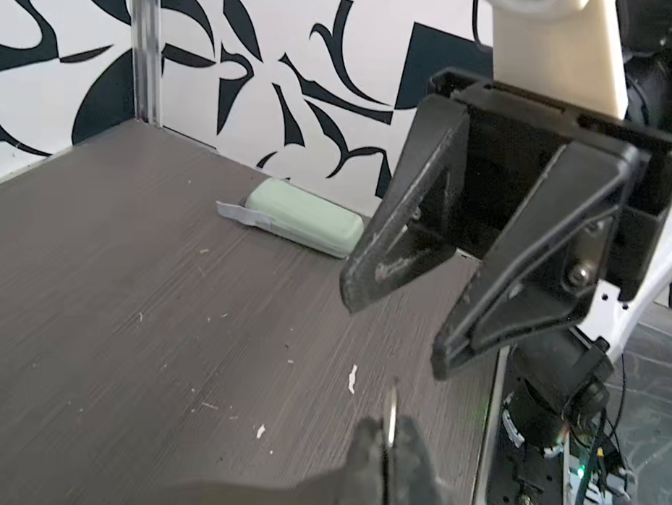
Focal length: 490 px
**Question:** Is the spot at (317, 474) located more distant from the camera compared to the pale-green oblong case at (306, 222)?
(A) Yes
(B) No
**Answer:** B

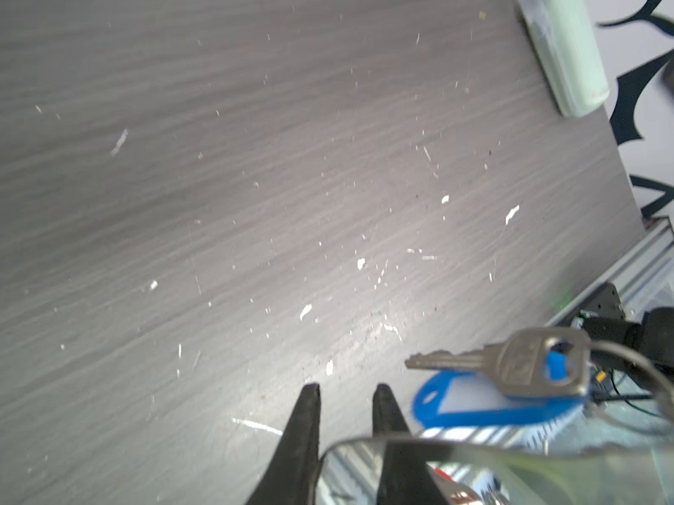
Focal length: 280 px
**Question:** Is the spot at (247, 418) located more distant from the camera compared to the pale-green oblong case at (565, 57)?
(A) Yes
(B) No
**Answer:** B

